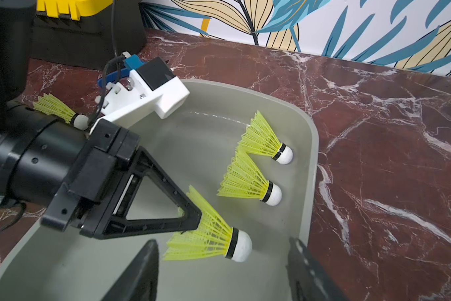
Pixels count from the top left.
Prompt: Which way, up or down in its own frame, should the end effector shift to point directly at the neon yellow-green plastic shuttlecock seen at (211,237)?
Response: down

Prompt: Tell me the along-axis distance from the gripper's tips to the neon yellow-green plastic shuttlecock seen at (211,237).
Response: 7.8 centimetres

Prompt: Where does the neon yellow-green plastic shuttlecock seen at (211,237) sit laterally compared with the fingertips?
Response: left 1.1 centimetres

